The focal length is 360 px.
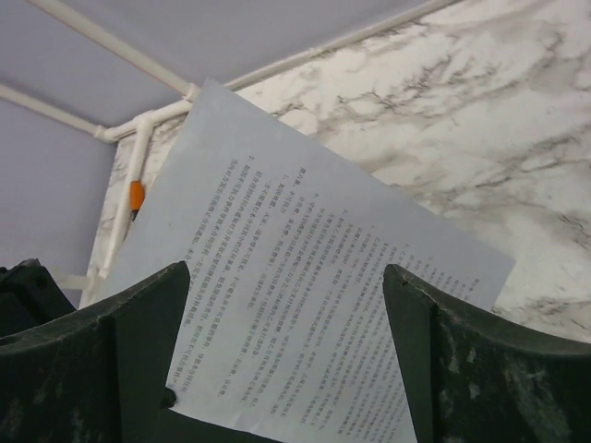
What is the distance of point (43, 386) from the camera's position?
6.6 cm

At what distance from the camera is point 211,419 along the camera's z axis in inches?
9.58

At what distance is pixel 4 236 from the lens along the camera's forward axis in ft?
2.447

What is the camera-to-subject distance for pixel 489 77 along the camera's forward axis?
14.89 inches

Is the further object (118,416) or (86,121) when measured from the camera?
(86,121)

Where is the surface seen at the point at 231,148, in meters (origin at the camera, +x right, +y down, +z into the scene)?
(-0.039, -0.044, 0.209)

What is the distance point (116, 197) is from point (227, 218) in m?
0.723

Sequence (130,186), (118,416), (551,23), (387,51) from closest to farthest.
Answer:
(118,416), (551,23), (387,51), (130,186)

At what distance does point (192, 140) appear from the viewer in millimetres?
205

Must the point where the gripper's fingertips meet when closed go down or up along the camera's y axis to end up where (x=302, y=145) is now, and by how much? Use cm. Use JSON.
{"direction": "up", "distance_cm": 6.6}

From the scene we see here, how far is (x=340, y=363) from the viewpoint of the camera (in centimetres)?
24.6

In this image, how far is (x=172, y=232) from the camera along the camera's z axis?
8.37 inches

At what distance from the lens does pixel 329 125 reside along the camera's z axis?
19.56 inches

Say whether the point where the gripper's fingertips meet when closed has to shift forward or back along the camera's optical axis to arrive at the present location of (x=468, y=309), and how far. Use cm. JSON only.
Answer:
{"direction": "back", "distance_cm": 5.5}

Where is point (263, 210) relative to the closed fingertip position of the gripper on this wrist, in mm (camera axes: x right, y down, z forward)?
(-15, -27, 69)

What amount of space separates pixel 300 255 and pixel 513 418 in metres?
0.170

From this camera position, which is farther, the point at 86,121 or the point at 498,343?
the point at 86,121

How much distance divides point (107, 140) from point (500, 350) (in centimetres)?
101.5

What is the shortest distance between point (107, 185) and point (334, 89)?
683 mm

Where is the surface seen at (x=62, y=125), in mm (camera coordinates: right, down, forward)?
(-556, -234, 843)

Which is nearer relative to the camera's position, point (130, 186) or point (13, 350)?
point (13, 350)

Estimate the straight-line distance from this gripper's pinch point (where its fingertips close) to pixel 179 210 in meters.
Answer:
0.093

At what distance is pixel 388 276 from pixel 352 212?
3.57 inches

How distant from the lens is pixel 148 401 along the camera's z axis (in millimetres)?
110

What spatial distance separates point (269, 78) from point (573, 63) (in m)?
0.421

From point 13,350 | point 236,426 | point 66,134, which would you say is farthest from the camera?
point 66,134

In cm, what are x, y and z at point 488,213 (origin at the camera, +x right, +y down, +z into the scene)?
(18.2, -1.0, 34.5)
